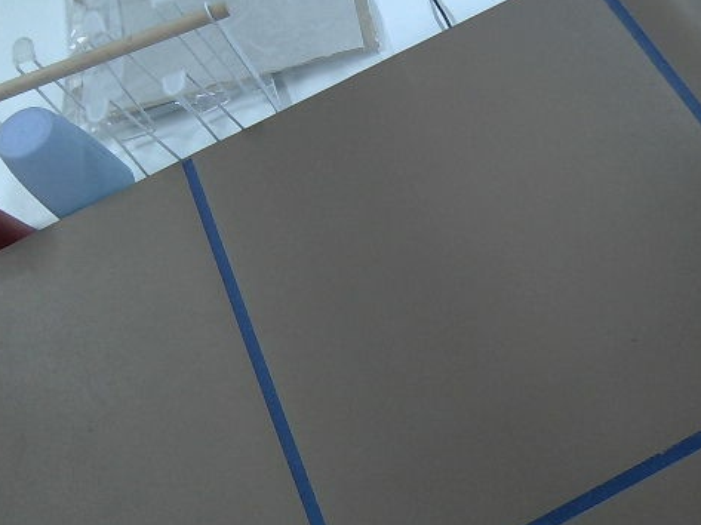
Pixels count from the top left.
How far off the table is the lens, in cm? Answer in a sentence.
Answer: It's 50.4 centimeters up.
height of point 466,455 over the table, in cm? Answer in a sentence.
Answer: Its height is 0.0 centimeters.
